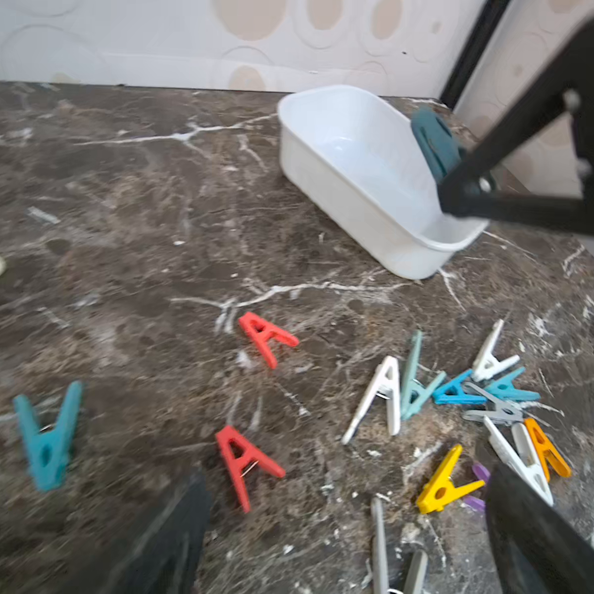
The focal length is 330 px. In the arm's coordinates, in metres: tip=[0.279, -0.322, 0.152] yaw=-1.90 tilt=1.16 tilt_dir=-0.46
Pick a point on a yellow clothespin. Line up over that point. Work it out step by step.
Yellow clothespin: at (544, 446)
Where the gripper would land: (276, 535)
Error right in the picture ≈ 0.220 m
Error up in the picture ≈ 0.062 m
Picture right, in the arm's axes = (cos(yaw), sin(yaw)) = (cos(-1.90), sin(-1.90)) = (-0.323, -0.946)
Picture up, in the arm's axes = (-sin(yaw), cos(yaw)) = (0.946, -0.323)
Move = error right × picture right + error up × picture up = 0.220 × (-0.323, -0.946) + 0.062 × (0.946, -0.323) = (-0.012, -0.228) m
Target = tip + move = (0.279, -0.322) + (-0.012, -0.228) = (0.267, -0.550) m
Distance to move = √((-0.012)² + (-0.228)²) = 0.228 m
Lined up already (within 0.02 m)? 0.228 ≥ 0.02, so no
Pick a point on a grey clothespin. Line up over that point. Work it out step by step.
Grey clothespin: at (508, 413)
Where the gripper would land: (276, 535)
Error right in the picture ≈ 0.194 m
Error up in the picture ≈ 0.087 m
Picture right, in the arm's axes = (cos(yaw), sin(yaw)) = (cos(-1.90), sin(-1.90)) = (-0.323, -0.946)
Picture up, in the arm's axes = (-sin(yaw), cos(yaw)) = (0.946, -0.323)
Move = error right × picture right + error up × picture up = 0.194 × (-0.323, -0.946) + 0.087 × (0.946, -0.323) = (0.020, -0.212) m
Target = tip + move = (0.279, -0.322) + (0.020, -0.212) = (0.299, -0.534) m
Distance to move = √(0.020² + (-0.212)²) = 0.213 m
Lined up already (within 0.02 m)? 0.213 ≥ 0.02, so no
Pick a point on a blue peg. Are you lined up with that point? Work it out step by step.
Blue peg: at (46, 444)
Where the gripper would land: (276, 535)
Error right in the picture ≈ -0.134 m
Error up in the picture ≈ 0.036 m
Picture right, in the arm's axes = (cos(yaw), sin(yaw)) = (cos(-1.90), sin(-1.90)) = (-0.323, -0.946)
Picture up, in the arm's axes = (-sin(yaw), cos(yaw)) = (0.946, -0.323)
Move = error right × picture right + error up × picture up = -0.134 × (-0.323, -0.946) + 0.036 × (0.946, -0.323) = (0.077, 0.115) m
Target = tip + move = (0.279, -0.322) + (0.077, 0.115) = (0.356, -0.207) m
Distance to move = √(0.077² + 0.115²) = 0.138 m
Lined up (within 0.02 m)? 0.138 ≥ 0.02, so no
